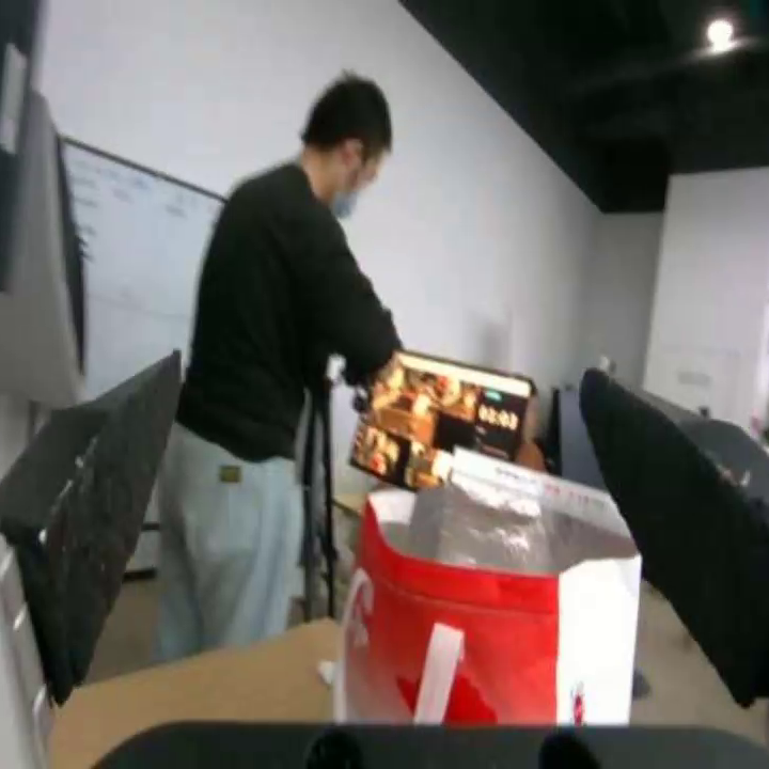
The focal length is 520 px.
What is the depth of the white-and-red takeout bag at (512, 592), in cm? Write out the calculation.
True size ~ 24.5 cm
Opposite edges: (351, 583), (637, 600)
Apparent size = sqrt((637 - 351)**2 + (600 - 583)**2) = 287 px
Distance = focal length * true size / apparent size = 520 * 24.5 / 287 = 44.4 cm
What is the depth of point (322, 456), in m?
1.545
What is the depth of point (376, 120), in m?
1.291
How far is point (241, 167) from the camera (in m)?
3.127
